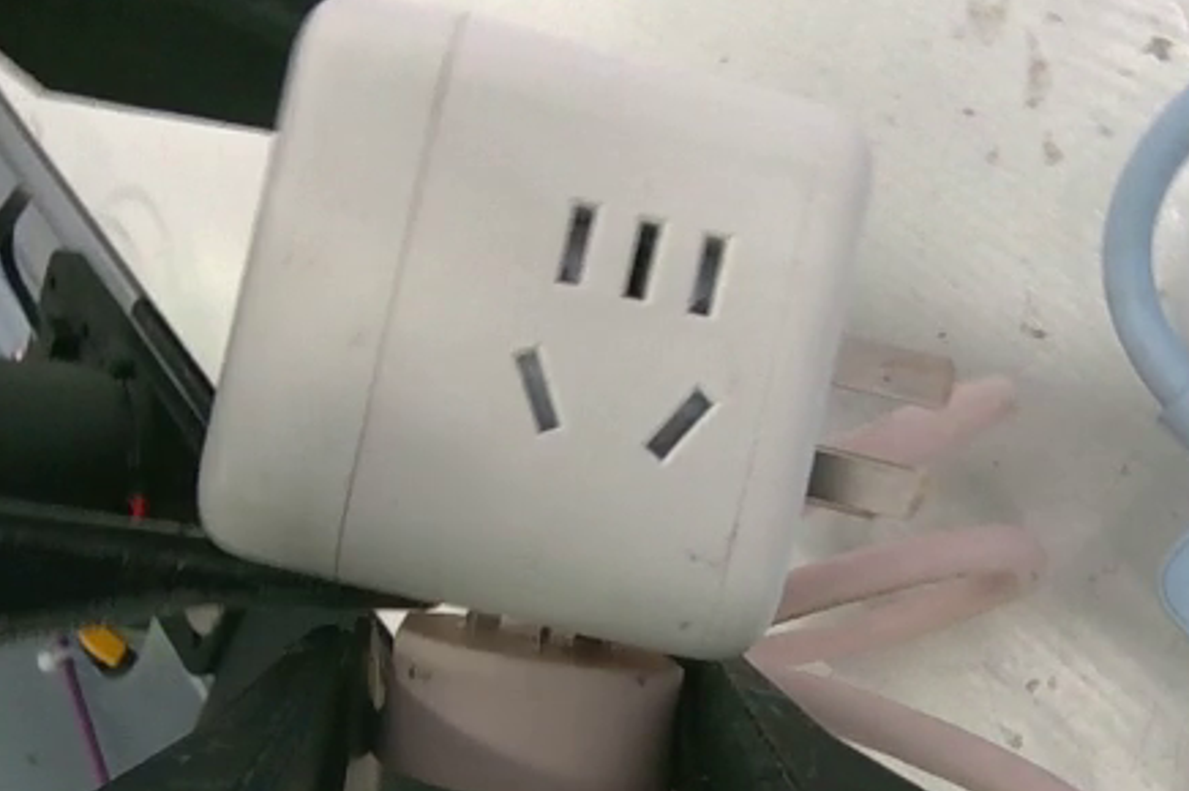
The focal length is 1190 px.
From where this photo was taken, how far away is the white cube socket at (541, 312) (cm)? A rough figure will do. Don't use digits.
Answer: Eleven centimetres.
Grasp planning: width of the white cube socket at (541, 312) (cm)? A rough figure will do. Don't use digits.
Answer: Six centimetres.
